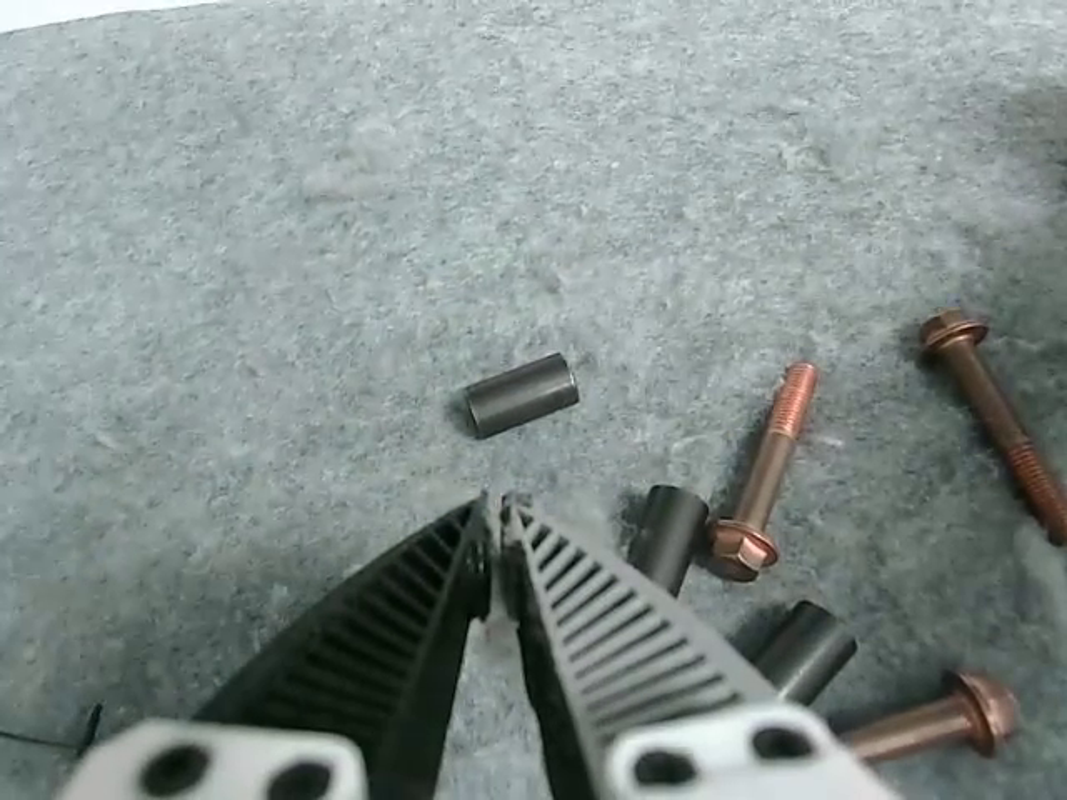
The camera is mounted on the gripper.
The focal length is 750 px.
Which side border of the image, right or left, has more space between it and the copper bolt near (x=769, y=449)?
left
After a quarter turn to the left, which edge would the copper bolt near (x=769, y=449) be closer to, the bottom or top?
top
